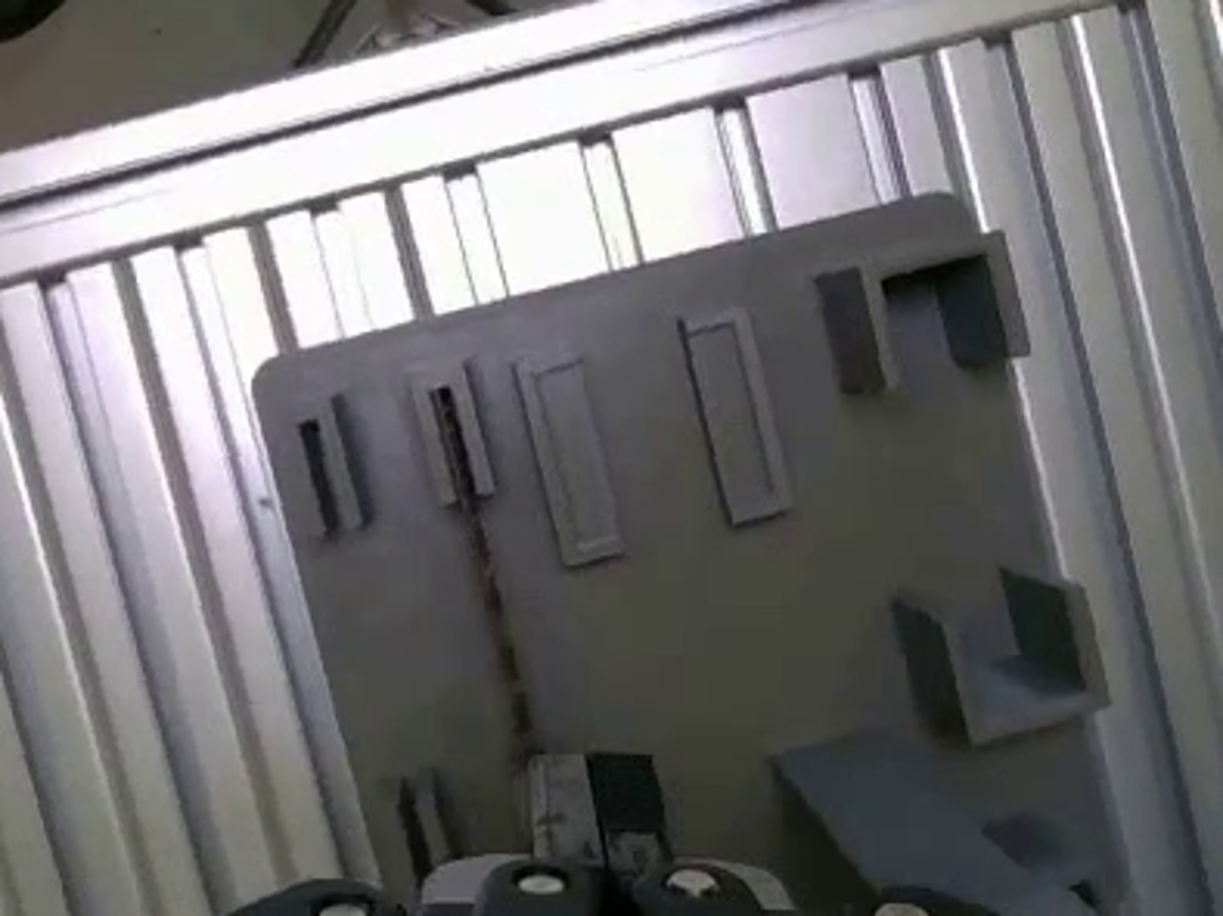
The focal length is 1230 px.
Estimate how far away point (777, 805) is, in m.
0.349
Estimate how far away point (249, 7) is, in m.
1.147
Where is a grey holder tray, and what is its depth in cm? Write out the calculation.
Pixel: (755, 492)
Endpoints: (334, 693), (1043, 535)
Span in the image = sqrt((1043 - 334)^2 + (693 - 535)^2) = 726 px
Actual span ≈ 20.6 cm
Distance from the camera = focal length * actual span / span in the image = 1230 * 20.6 / 726 = 34.9 cm
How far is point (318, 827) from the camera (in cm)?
35.3
